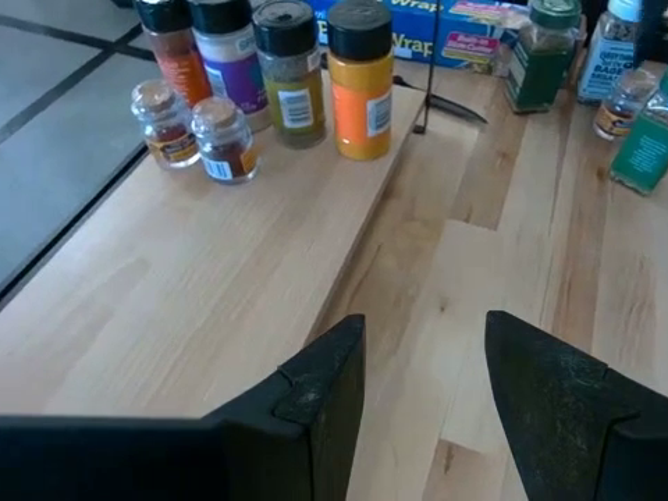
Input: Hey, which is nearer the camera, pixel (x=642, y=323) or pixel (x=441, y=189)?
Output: pixel (x=642, y=323)
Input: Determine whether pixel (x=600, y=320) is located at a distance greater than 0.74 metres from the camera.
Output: no
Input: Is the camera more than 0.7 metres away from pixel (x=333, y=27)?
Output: no
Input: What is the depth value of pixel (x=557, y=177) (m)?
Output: 0.408 metres
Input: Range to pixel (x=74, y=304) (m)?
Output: 0.312 metres
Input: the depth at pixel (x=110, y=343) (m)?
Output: 0.293 metres
